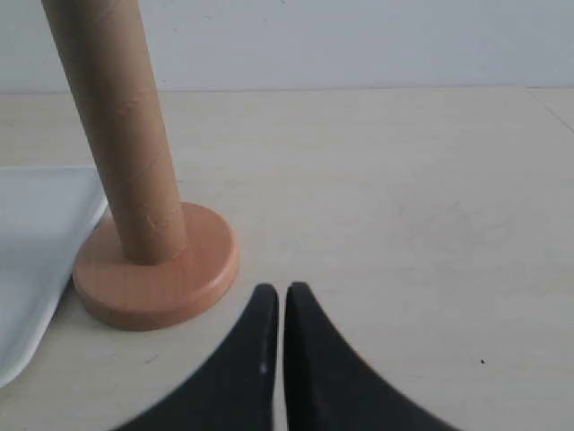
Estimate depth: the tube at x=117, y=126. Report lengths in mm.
269 mm.
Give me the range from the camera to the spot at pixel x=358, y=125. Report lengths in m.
0.563 m.
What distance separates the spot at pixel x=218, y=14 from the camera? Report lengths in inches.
23.3 in.
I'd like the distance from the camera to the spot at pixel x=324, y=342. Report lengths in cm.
8.6 cm.
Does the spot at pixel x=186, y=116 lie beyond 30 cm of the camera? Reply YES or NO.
YES.
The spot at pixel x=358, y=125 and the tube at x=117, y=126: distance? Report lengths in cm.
35.5 cm.
